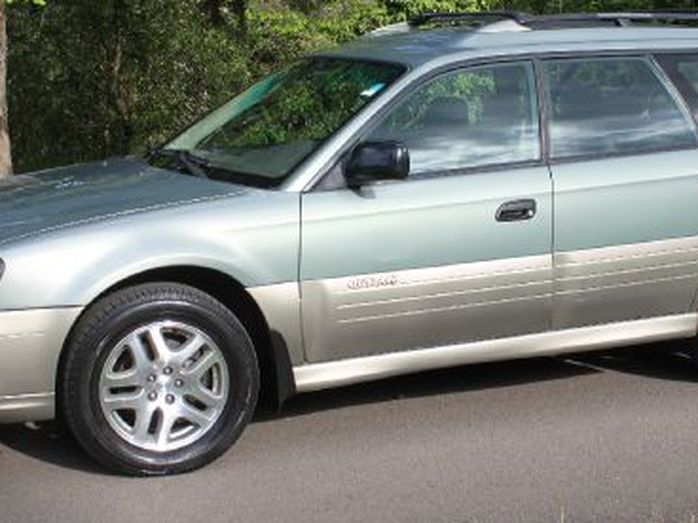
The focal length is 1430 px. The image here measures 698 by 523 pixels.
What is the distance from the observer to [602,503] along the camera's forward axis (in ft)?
17.7

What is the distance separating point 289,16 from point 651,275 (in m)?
7.08

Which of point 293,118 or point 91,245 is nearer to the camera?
point 91,245

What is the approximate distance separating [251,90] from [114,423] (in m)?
2.26

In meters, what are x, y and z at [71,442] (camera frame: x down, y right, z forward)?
(0.78, -1.19, 6.17)

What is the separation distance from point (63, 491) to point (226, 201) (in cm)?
134

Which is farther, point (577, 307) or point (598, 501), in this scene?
point (577, 307)

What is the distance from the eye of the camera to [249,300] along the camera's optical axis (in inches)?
234

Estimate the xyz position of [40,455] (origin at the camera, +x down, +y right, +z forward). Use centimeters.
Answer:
(81, -128, 597)

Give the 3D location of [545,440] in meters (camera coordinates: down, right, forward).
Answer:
(0.78, 0.85, 6.23)

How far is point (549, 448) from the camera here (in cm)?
611

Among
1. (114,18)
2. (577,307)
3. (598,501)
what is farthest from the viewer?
(114,18)

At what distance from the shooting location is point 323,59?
279 inches

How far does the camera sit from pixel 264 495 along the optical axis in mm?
5494

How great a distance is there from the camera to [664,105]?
274 inches

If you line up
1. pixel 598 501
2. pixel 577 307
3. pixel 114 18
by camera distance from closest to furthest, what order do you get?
1. pixel 598 501
2. pixel 577 307
3. pixel 114 18

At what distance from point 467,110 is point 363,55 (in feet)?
2.12

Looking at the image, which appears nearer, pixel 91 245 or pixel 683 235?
pixel 91 245

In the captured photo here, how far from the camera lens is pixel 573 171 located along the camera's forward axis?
21.6ft

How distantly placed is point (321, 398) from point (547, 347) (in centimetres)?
112

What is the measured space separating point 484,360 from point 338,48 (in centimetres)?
183

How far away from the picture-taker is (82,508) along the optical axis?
17.5 ft

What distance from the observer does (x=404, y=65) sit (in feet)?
21.3
